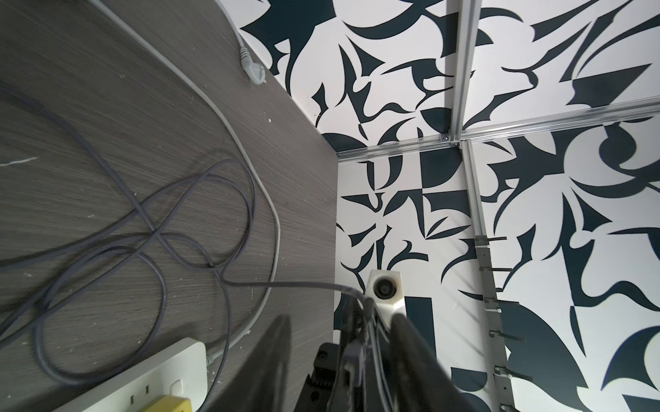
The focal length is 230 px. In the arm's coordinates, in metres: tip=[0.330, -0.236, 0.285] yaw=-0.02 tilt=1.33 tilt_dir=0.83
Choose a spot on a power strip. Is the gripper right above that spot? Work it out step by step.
Power strip: pixel (173, 372)
Going straight down, the gripper lands at: (25, 311)
Offset right in the image ~ 0.115 m
Offset up in the image ~ -0.066 m
Image right, in the arm's axes = (cos(yaw), sin(yaw)) = (cos(-0.02), sin(-0.02)) = (1.000, -0.020)
Image up, in the arm's axes = (-sin(yaw), cos(yaw)) = (0.020, 1.000)
Move = offset right * image right + offset up * image up = 0.115 * (1.000, -0.020) + (-0.066) * (0.020, 1.000) = (0.114, -0.068) m
Goal = tip + move = (0.330, -0.236) + (0.114, -0.068) = (0.444, -0.304) m
Distance to move = sqrt(0.114**2 + (-0.068)**2) = 0.133 m
Lined up (within 0.02 m)? 0.133 >= 0.02, so no
